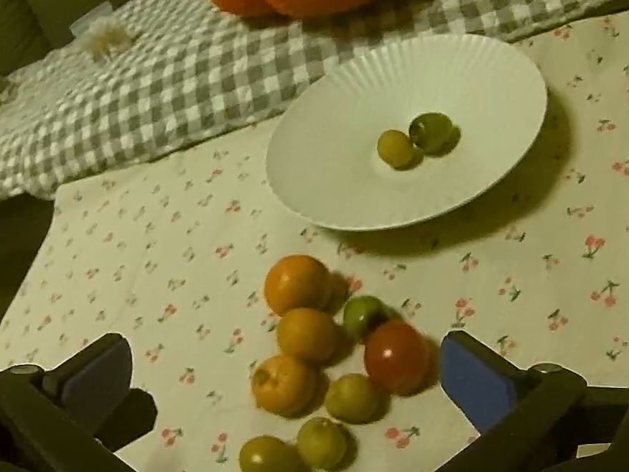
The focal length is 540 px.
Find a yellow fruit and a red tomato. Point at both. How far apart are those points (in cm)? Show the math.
Yellow fruit: at (395, 147), depth ≈ 37.7 cm
Red tomato: at (398, 355), depth ≈ 25.3 cm
Difference across the image ≈ 11.9 cm
Depth difference = 37.7 - 25.3 = 12.4 cm
Straight-line distance = √(difference across the image² + depth difference²) = √(11.9² + 12.4²) = 17.2 cm
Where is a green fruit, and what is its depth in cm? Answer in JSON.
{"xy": [431, 133], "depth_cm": 36.9}
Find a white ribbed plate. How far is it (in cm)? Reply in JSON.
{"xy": [358, 88], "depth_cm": 43.6}
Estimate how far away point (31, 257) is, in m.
0.76
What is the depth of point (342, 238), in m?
0.36
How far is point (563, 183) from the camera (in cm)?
30.8
